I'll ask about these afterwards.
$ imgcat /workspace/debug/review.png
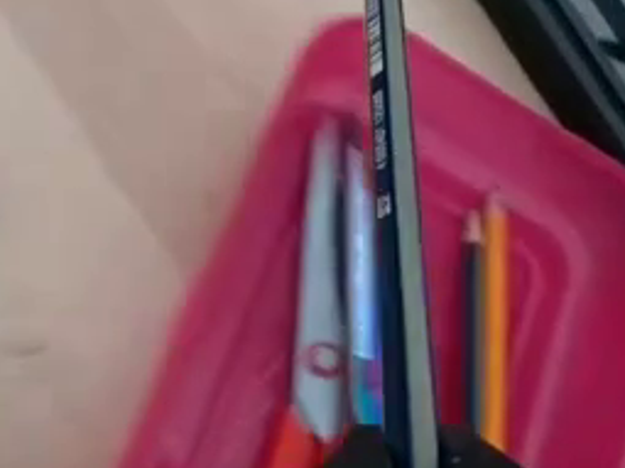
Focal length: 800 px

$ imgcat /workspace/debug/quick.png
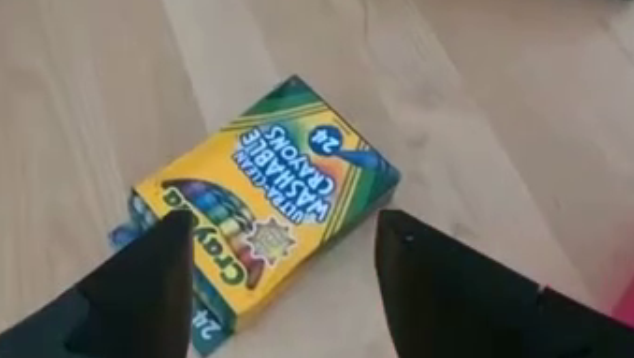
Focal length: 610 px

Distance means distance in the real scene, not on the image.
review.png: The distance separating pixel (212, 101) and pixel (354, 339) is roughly 88 millimetres.
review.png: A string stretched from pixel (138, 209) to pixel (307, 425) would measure 82 millimetres.
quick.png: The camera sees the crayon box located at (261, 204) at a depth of 268 millimetres.
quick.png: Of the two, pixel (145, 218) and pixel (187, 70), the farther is pixel (187, 70).
